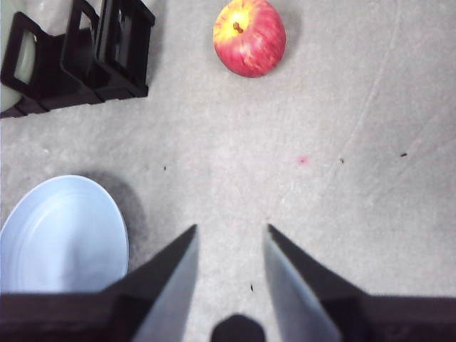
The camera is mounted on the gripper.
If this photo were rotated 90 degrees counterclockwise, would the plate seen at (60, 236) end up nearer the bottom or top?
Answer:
bottom
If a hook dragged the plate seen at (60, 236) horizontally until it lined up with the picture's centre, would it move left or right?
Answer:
right
